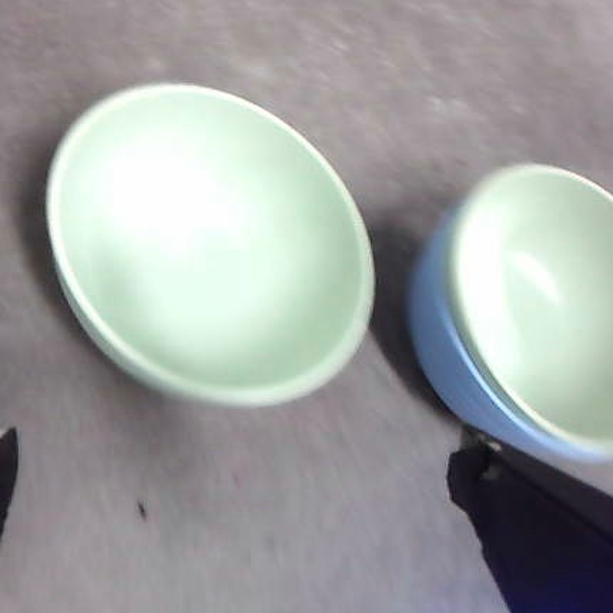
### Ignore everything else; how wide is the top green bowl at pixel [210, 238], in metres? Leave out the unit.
0.138

